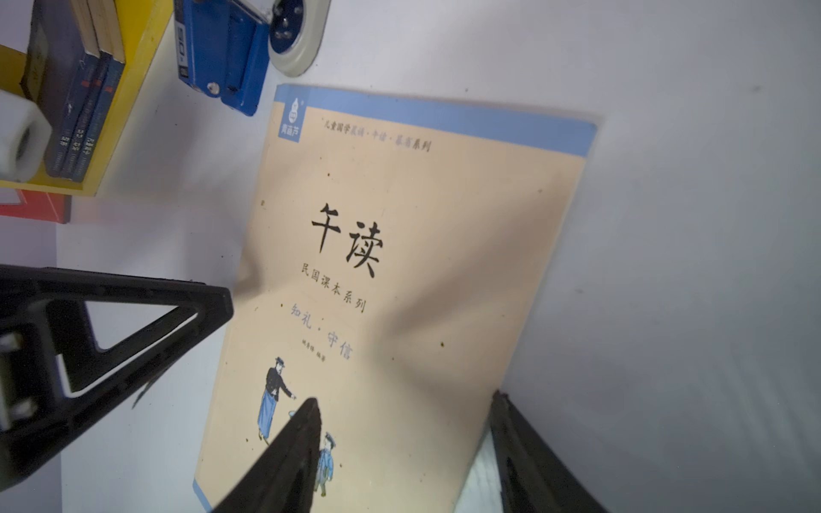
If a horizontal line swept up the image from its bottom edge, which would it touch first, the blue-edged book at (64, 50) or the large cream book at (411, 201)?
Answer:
the large cream book
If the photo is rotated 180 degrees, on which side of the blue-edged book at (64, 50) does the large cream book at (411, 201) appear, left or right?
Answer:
left
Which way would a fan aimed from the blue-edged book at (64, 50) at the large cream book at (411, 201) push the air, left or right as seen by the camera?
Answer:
right
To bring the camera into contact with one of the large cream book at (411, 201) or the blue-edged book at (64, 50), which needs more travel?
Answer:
the blue-edged book
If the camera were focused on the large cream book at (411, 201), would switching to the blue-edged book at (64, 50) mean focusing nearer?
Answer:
no
